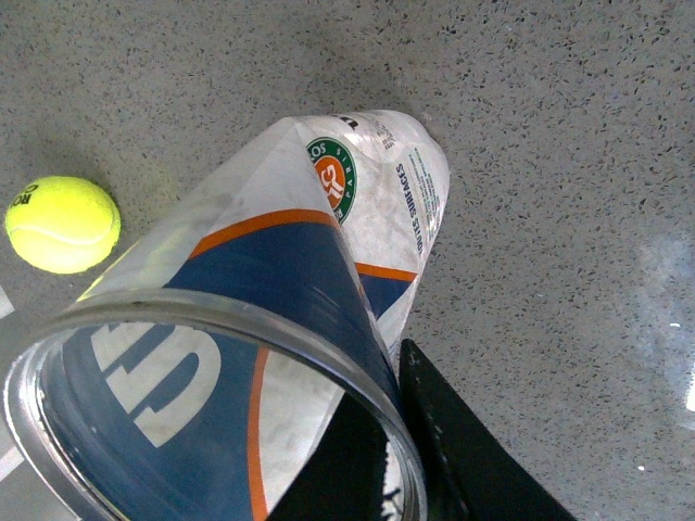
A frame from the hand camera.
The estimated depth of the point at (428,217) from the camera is 18.7 cm.
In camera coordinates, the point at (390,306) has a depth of 14.6 cm.
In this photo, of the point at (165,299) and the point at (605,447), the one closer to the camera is the point at (165,299).
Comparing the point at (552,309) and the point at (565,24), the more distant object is the point at (552,309).
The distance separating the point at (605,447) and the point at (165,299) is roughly 32.8 cm.
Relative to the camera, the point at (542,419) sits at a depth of 30.0 cm.
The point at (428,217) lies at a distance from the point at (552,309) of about 12.7 cm.
